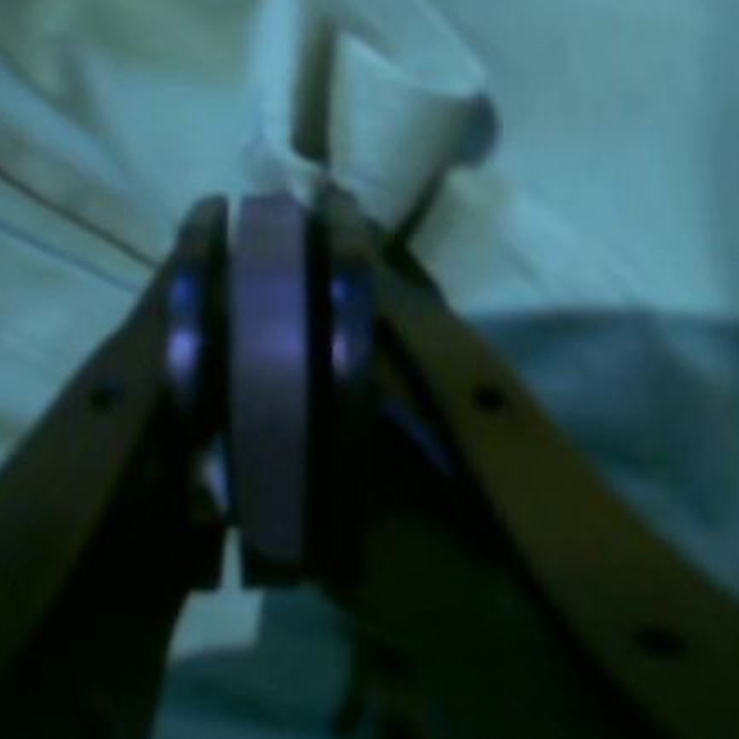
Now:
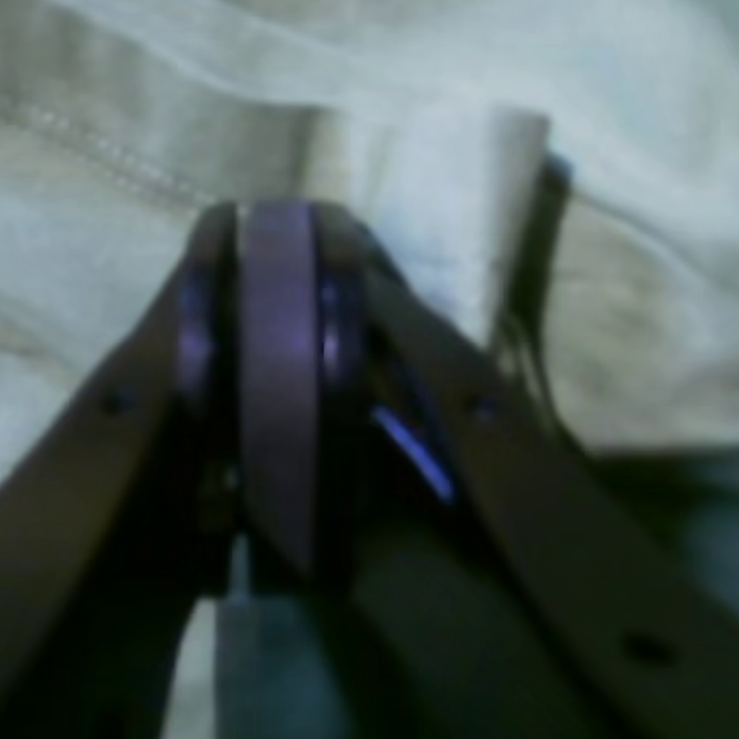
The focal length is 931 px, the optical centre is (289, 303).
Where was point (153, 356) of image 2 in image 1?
on the gripper
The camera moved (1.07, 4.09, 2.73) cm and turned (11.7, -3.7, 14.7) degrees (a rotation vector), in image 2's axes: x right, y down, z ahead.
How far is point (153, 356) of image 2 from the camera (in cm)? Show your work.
In image 1: it moves with the camera, so can't triangulate
Estimated depth ≈ 8.9 cm
